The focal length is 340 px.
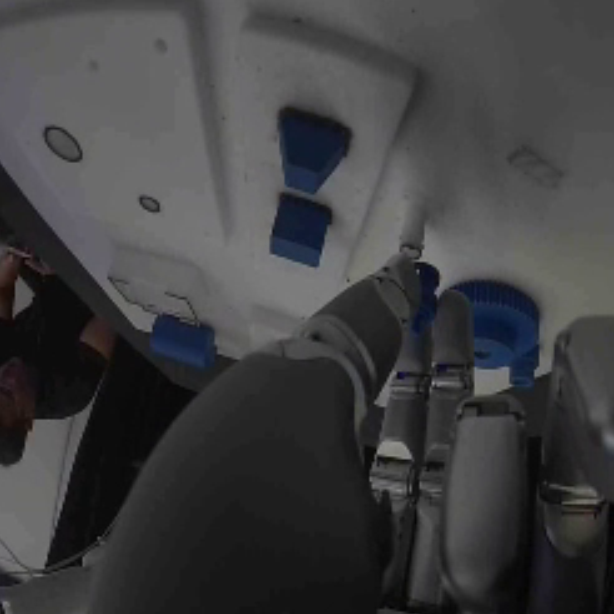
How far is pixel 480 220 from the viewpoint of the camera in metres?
0.131

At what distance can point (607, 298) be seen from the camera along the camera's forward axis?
0.127 m

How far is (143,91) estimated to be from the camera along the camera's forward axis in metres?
0.115

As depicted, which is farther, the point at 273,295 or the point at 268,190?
the point at 273,295

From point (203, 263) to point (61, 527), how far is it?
1835 mm

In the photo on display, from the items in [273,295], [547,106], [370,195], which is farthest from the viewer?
[273,295]

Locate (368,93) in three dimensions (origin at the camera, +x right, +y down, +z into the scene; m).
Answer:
(0.017, -0.053, 0.098)

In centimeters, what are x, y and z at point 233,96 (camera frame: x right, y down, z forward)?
(-2.8, -6.4, 12.2)

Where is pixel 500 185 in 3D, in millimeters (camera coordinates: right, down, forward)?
(70, -39, 114)

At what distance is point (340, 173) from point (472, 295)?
0.278 ft

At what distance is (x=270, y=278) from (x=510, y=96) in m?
0.163

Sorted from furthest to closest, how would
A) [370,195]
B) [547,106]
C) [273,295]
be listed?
[273,295], [370,195], [547,106]

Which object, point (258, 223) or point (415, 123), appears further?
point (258, 223)

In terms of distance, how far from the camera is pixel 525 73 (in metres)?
0.081

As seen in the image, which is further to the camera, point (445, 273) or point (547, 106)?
point (445, 273)

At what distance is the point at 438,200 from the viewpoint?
0.435ft

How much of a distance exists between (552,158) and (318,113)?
0.079 metres

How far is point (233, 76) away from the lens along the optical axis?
0.115m

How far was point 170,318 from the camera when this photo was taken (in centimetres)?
32.5

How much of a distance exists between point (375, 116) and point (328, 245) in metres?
0.069

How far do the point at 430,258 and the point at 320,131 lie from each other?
8.0 cm

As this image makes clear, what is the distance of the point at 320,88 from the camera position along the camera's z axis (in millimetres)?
102

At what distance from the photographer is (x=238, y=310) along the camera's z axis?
0.283m
